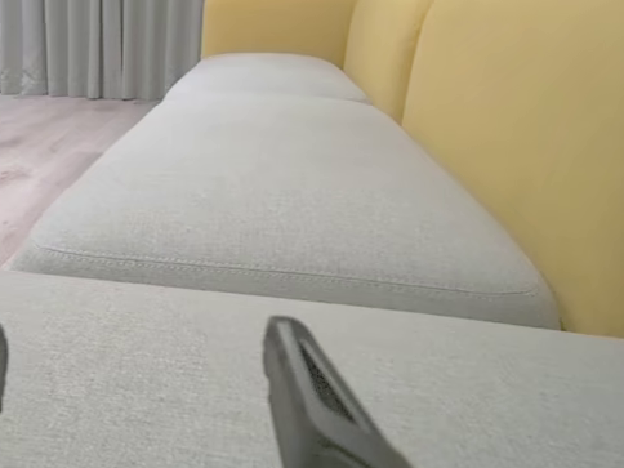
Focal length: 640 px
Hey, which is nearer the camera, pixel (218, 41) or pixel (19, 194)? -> pixel (19, 194)
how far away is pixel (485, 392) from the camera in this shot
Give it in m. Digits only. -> 0.380
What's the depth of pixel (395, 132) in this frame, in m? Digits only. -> 1.295
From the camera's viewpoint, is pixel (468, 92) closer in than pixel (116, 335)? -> no
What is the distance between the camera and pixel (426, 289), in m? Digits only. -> 0.658
